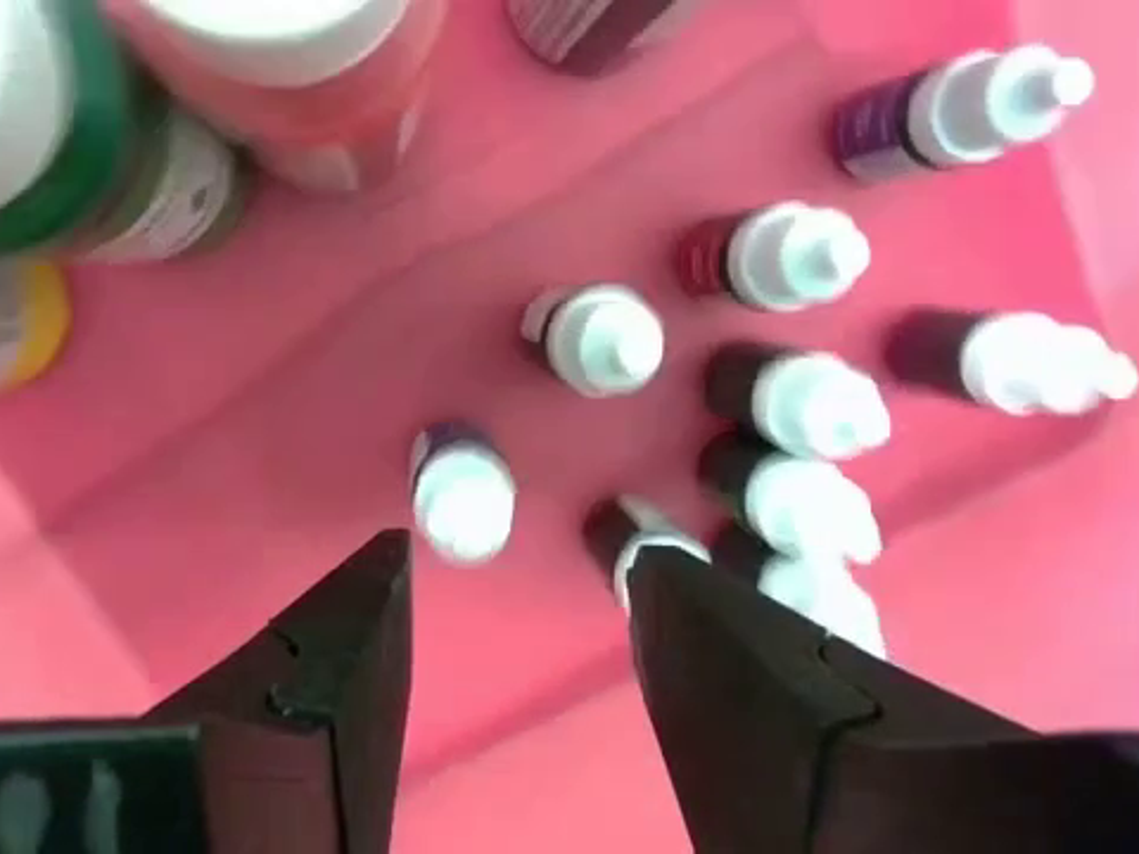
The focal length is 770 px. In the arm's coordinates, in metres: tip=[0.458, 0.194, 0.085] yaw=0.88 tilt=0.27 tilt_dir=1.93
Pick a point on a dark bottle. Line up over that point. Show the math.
Dark bottle: pixel (463, 494)
Spot straight below the gripper: (509, 539)
Gap right in the image ≈ -0.007 m
Gap up in the image ≈ 0.007 m
Image right, in the arm's axes = (cos(yaw), sin(yaw)) = (cos(0.88), sin(0.88)) = (0.637, 0.771)
Image up, in the arm's axes = (-sin(yaw), cos(yaw)) = (-0.771, 0.637)
Move = gap right · image right + gap up · image up = -0.007 · (0.637, 0.771) + 0.007 · (-0.771, 0.637) = (-0.010, -0.001) m
Goal = tip + move = (0.458, 0.194) + (-0.010, -0.001) = (0.448, 0.193) m
Distance to move = √((-0.010)² + (-0.001)²) = 0.010 m
Lined up already (within 0.02 m)? 0.010 < 0.02, so yes
